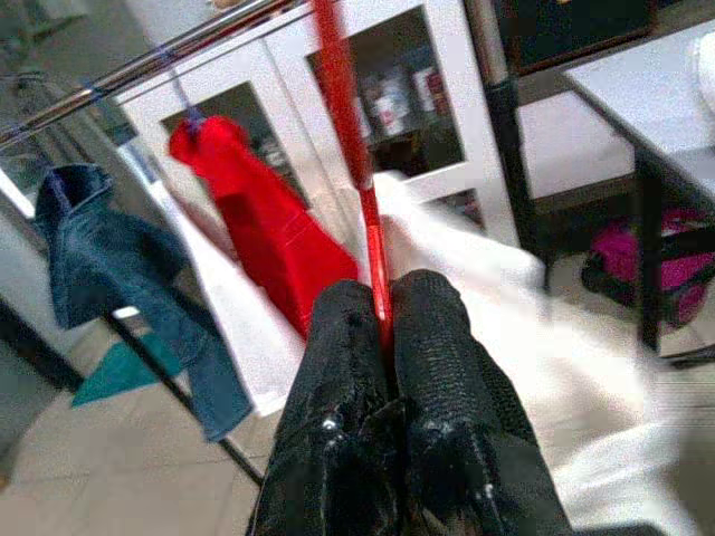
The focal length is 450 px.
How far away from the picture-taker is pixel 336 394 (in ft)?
0.197

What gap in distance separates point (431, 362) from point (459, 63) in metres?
0.847

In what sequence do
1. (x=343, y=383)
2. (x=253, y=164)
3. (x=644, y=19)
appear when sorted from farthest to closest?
(x=644, y=19), (x=253, y=164), (x=343, y=383)

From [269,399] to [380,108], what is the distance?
0.607 m

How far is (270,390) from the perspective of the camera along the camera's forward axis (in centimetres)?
52.6

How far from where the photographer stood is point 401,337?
7.2cm

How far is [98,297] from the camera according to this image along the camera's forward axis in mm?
574

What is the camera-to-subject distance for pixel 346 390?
6.1 centimetres

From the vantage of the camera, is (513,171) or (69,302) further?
(513,171)

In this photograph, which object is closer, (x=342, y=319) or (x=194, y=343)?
(x=342, y=319)

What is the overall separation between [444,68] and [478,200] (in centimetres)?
26.4

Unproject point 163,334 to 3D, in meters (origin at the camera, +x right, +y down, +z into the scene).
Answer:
(-0.242, 0.087, 0.563)

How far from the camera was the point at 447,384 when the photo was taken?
6.1 centimetres

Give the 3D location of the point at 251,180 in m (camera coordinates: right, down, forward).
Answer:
(-0.101, -0.081, 0.431)

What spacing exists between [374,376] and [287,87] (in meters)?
0.818

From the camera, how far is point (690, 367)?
36.60 inches

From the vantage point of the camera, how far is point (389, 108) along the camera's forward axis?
0.890m
